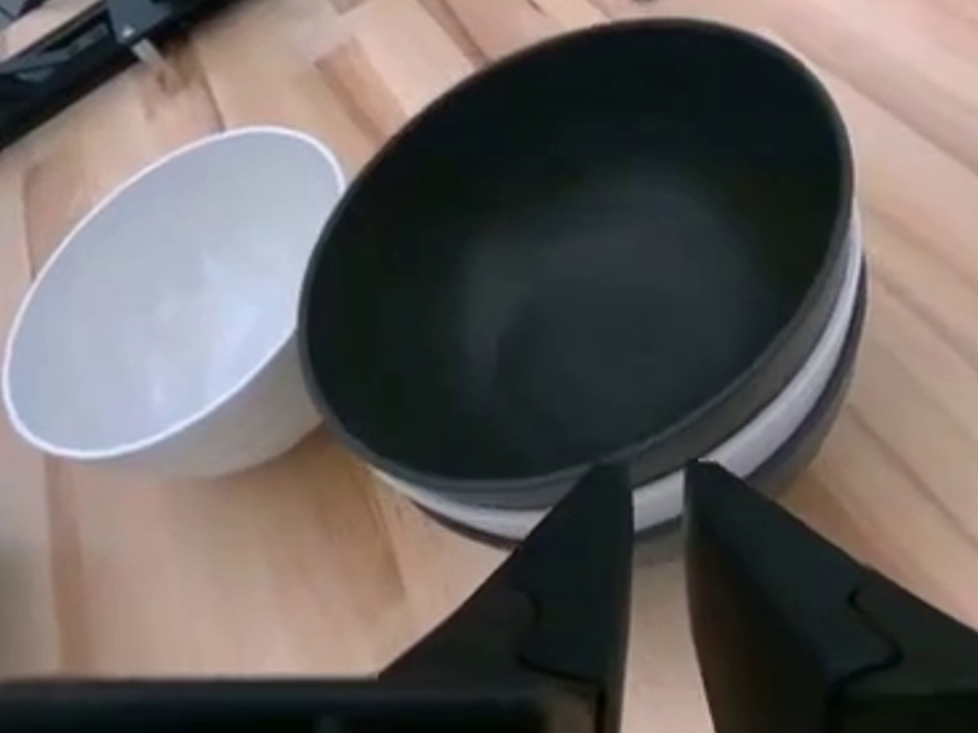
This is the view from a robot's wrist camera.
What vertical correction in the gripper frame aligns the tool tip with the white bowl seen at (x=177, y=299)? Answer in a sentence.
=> The gripper should go 5.6cm down.
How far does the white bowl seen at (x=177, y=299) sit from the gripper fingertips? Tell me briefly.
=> About 33.0cm straight-line.
